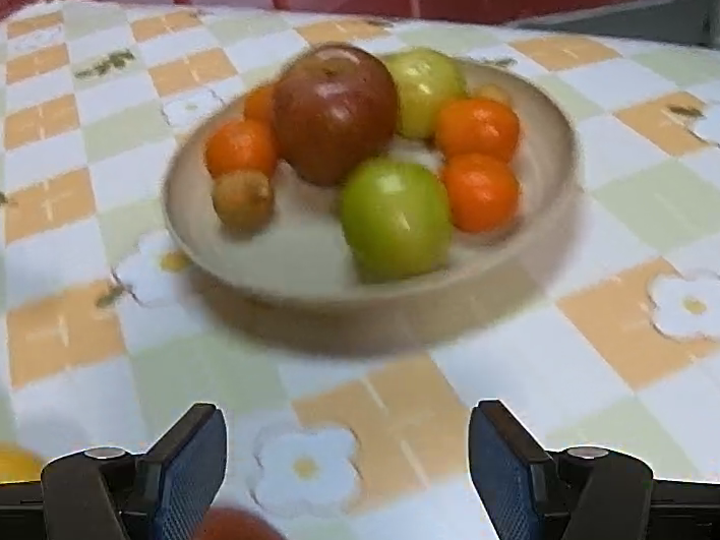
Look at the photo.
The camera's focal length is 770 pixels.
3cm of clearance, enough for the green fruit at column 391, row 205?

no

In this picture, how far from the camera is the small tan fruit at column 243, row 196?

That's 34.8cm.

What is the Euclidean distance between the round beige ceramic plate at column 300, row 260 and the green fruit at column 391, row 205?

Looks like 6.3cm.

